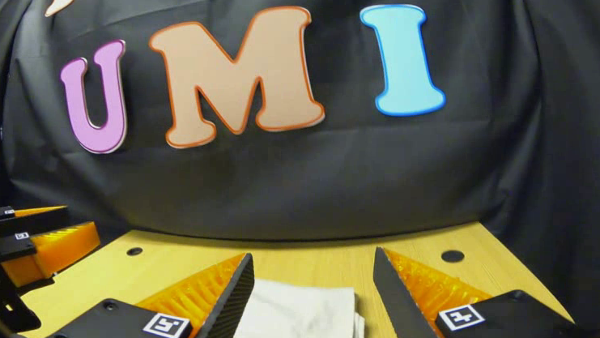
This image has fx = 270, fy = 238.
For my depth test, please say which of pixel [432, 262] and the trousers at [298, 327] is the farther object. -> pixel [432, 262]
farther from camera: pixel [246, 271] or pixel [168, 11]? -> pixel [168, 11]
Please report the distance between the lens and pixel [321, 5]. Answer in metres. Number only. -> 0.478
how far the trousers at [298, 327] from pixel [321, 5]
Answer in metres. Number only. -> 0.719
Say the depth of pixel [292, 248]. Answer in metres. Number only. -> 0.629
How far is pixel [153, 190] from where the picture was taken (metres)? Number only. -> 0.619
